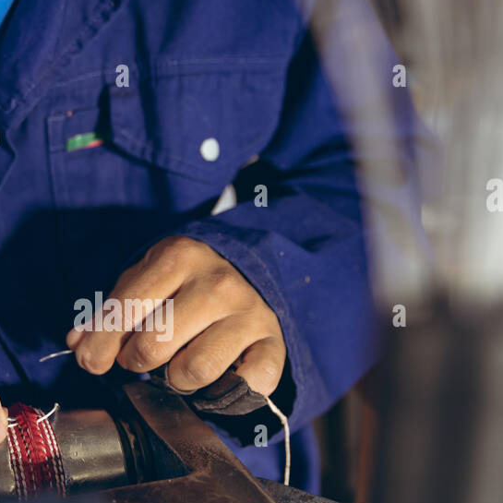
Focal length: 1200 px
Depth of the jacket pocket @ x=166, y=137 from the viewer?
62.7 cm
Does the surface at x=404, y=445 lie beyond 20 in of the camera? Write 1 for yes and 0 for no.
0
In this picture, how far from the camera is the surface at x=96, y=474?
48.9 cm
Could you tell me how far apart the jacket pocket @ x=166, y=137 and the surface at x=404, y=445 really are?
36.2 cm
